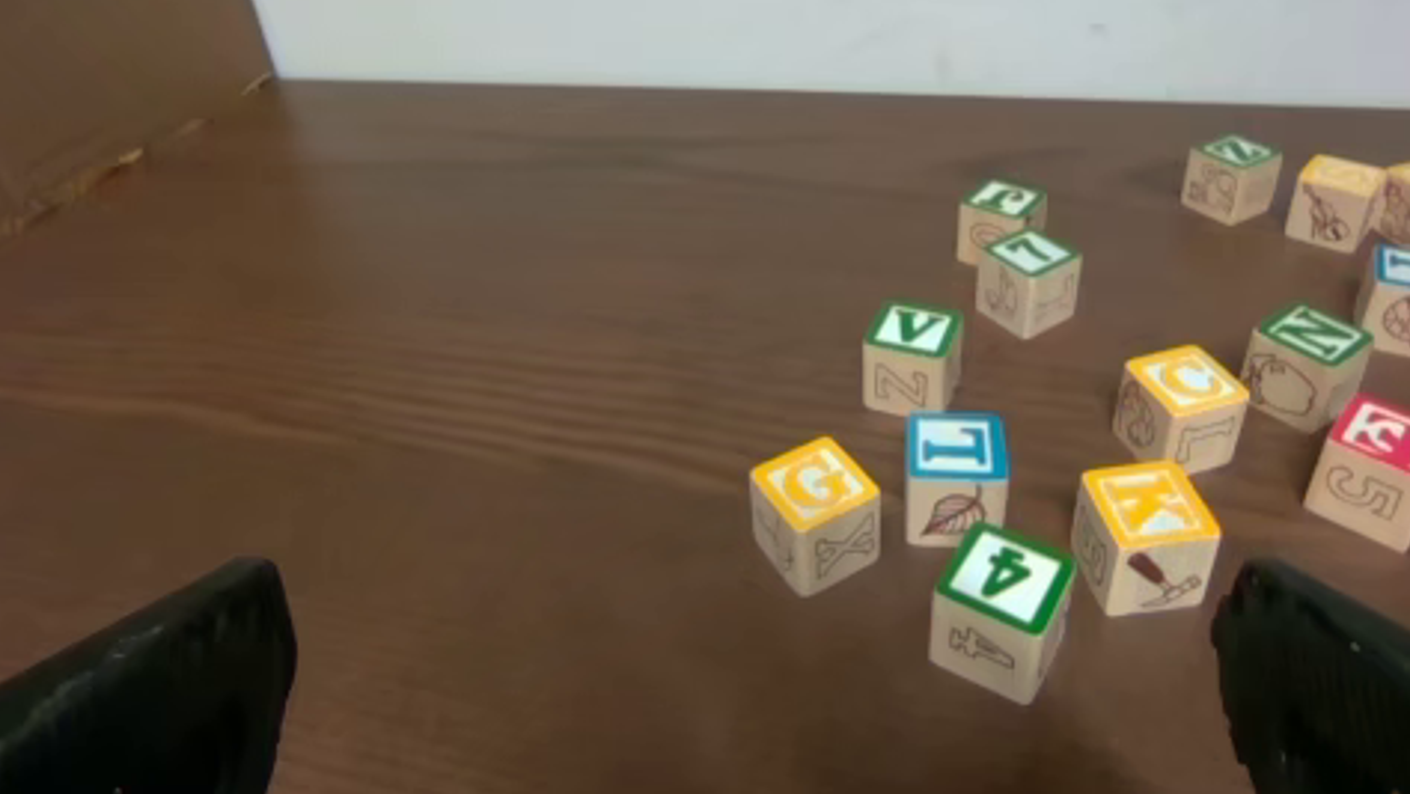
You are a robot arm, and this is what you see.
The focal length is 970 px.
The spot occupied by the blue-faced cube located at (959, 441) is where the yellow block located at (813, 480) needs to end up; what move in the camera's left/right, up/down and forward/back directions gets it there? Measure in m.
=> 0.046 m right / 0.010 m up / 0.009 m forward.
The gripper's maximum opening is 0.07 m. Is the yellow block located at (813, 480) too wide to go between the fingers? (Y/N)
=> N.
